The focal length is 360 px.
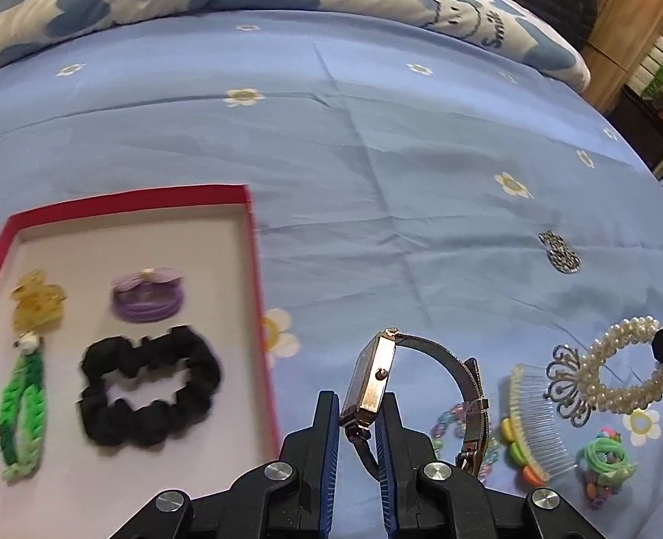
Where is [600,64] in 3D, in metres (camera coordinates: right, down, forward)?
(1.545, -1.303, 1.408)

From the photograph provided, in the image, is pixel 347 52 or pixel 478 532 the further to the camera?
pixel 347 52

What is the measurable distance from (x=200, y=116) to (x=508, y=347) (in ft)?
1.20

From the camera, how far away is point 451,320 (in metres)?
0.24

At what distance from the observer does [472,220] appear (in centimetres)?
31.8

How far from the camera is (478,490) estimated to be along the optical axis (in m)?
0.07

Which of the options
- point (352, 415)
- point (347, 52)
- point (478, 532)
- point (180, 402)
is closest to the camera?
point (478, 532)

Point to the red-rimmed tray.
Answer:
(254, 301)

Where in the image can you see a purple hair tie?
(149, 294)

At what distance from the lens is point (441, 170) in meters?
0.36

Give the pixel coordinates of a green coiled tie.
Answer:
(606,454)

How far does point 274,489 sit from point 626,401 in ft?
0.60

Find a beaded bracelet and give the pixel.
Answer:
(443, 423)

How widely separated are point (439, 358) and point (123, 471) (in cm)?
16.9

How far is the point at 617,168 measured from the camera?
1.818 ft

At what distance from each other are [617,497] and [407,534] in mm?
248

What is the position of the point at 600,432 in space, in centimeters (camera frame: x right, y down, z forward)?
(20.9, 12.1, 19.7)

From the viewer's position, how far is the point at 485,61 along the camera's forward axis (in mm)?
720

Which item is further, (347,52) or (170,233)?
(347,52)

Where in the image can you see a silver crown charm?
[569,388]

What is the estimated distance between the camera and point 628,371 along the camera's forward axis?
24.0cm

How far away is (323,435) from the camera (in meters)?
0.09

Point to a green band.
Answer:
(22, 410)
